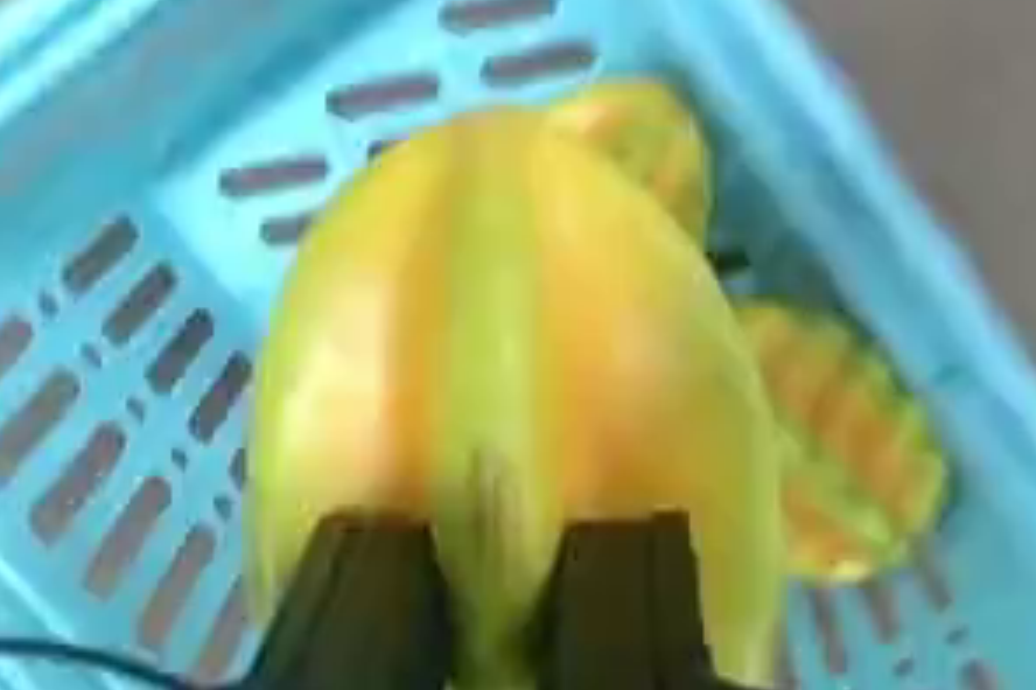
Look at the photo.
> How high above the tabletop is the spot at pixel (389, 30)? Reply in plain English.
Its height is 0.0 cm.
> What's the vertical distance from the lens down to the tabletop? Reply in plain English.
The camera is at 43.6 cm.
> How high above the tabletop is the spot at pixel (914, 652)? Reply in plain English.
It's 8.3 cm up.
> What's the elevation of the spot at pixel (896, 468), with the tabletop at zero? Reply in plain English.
Its height is 5.1 cm.
